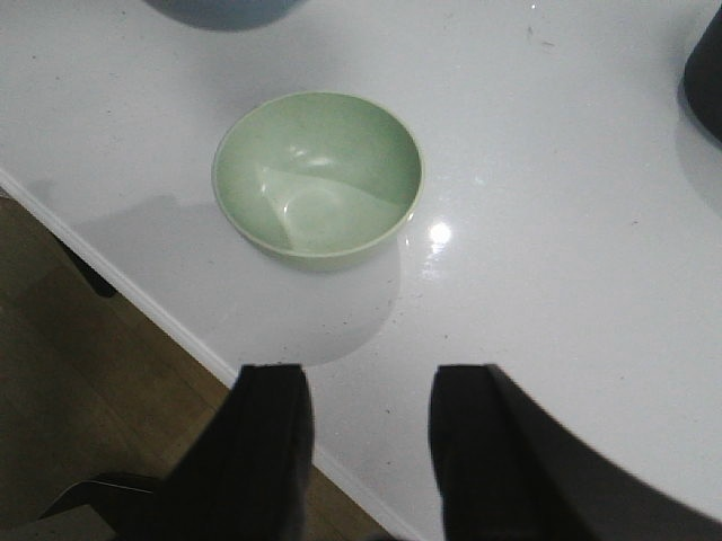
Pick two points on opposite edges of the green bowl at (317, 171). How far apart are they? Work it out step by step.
Real size ≈ 12.2 cm
Edge pixels: (253, 110), (382, 239)
Apparent size = sqrt((382 - 253)^2 + (239 - 110)^2) = 182 px
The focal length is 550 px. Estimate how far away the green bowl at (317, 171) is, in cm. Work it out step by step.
Depth = focal length * real size / apparent size = 550 * 12.2 / 182 = 36.9 cm
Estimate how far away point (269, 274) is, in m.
0.381
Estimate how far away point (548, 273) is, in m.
0.386
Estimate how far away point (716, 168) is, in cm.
43.5
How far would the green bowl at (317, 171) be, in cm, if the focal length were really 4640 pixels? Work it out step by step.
Depth = focal length * real size / apparent size = 4640 * 12.2 / 182 = 311.0 cm
